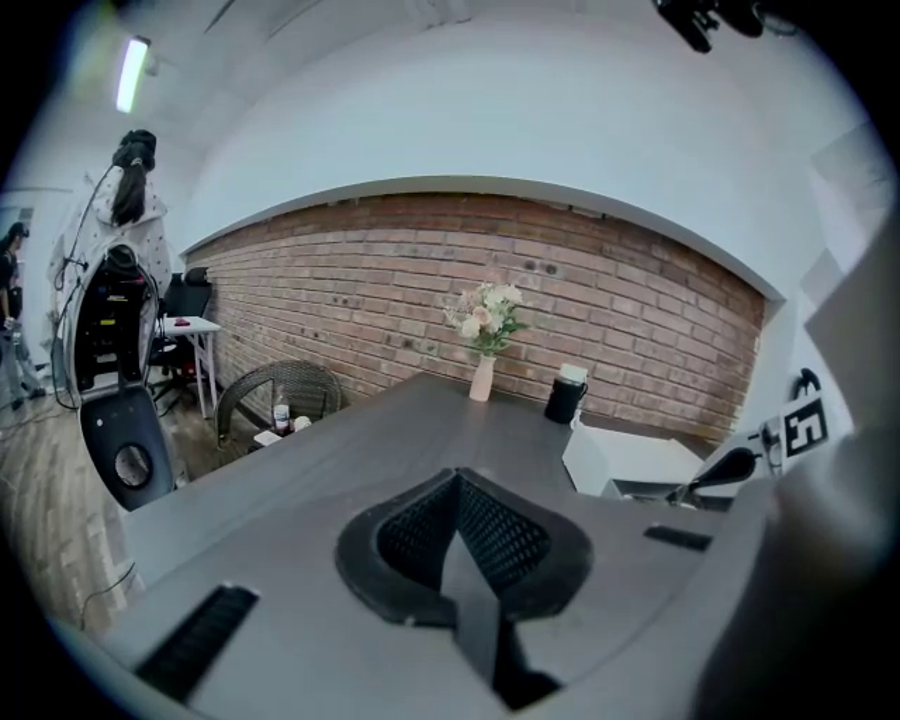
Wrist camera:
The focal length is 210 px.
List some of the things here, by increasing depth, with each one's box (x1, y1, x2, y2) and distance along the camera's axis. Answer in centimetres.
white flower bouquet: [444, 283, 527, 357], 46.2 cm
black cup: [544, 378, 588, 423], 52.6 cm
pink vase: [470, 356, 496, 402], 59.3 cm
brown wicker chair: [215, 360, 342, 449], 79.9 cm

